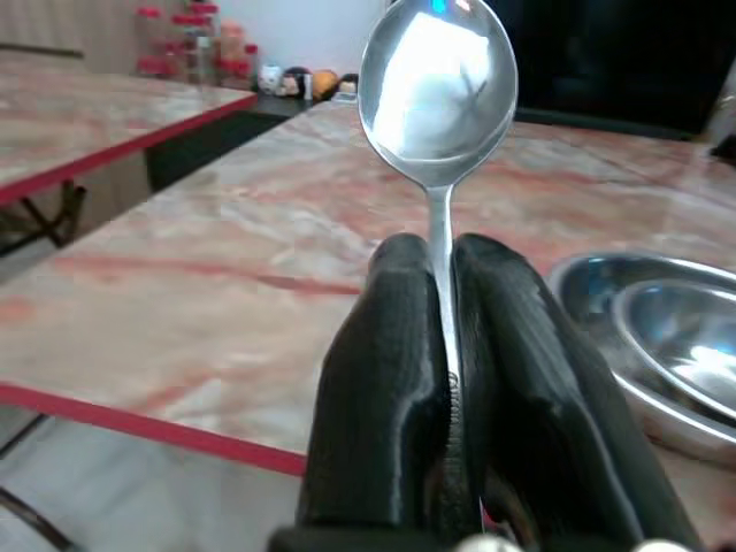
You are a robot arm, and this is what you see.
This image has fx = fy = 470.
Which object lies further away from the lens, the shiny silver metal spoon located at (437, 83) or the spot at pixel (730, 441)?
The spot at pixel (730, 441).
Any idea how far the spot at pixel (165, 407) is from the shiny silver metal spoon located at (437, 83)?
19 centimetres.
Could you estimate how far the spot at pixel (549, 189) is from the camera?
54 centimetres.
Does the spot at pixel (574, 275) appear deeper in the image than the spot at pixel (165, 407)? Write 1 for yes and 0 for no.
1
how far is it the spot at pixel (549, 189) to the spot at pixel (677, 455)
38 centimetres.
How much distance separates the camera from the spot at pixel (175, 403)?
23 centimetres.
